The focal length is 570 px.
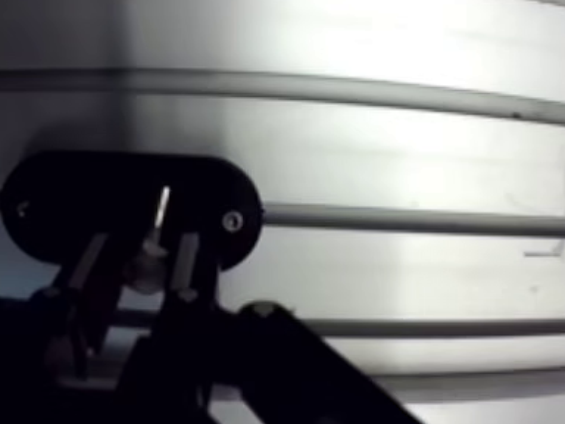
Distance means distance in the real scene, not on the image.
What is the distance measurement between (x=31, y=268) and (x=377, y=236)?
14.5 centimetres

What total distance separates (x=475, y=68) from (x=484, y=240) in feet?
0.237

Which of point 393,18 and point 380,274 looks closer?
point 393,18

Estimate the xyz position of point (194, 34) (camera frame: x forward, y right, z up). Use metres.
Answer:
(0.198, -0.032, 0.065)

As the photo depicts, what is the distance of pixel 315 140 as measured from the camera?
213 mm

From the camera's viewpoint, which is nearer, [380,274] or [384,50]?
[384,50]

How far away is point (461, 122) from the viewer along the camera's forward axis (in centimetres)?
21.4

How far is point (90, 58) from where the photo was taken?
0.648 feet

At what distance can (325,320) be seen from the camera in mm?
244

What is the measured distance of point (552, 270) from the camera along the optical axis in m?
0.236

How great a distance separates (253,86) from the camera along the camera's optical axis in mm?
211

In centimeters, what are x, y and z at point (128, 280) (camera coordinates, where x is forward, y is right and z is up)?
(17.2, -4.8, -2.2)

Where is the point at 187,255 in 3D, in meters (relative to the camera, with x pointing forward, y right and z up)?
(0.158, -0.027, -0.012)

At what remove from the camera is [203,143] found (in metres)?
0.211

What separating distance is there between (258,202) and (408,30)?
86mm

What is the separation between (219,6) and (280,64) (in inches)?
1.21

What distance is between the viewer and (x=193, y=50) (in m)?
0.200

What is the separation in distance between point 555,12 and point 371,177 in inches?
4.10

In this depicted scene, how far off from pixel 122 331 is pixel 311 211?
0.096 m

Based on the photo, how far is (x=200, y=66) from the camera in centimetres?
20.1
